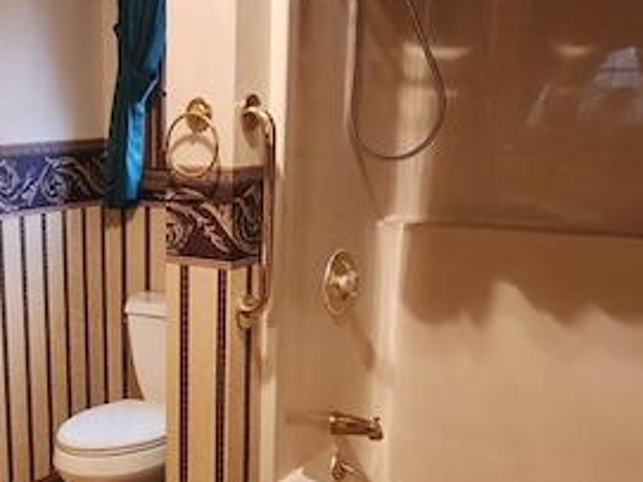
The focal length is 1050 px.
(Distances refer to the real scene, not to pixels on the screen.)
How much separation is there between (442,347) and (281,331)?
1.77 ft

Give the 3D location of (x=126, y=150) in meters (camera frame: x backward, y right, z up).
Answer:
(-3.45, -0.64, 0.30)

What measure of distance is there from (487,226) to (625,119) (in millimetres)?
400

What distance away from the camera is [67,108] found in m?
3.41

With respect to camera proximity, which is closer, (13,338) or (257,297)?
(257,297)

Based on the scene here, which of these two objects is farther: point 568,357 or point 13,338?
point 13,338

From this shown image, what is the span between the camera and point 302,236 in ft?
8.40

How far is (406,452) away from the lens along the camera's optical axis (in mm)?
2928

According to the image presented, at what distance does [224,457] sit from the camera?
246cm

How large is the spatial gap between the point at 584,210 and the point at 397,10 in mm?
686

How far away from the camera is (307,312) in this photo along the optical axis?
8.57 feet

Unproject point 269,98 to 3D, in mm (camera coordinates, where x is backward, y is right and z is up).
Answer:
(-2437, -122, 317)

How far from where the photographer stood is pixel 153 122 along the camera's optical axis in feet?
11.6

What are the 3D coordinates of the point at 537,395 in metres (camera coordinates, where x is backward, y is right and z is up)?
(-2.78, 0.54, -0.40)

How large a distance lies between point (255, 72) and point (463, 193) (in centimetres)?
75

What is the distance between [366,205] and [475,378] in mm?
538

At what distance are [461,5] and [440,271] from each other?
668 mm

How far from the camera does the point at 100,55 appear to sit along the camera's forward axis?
3.54 metres

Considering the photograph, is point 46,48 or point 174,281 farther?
point 46,48

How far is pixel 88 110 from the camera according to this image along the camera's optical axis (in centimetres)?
351

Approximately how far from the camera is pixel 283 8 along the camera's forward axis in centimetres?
242
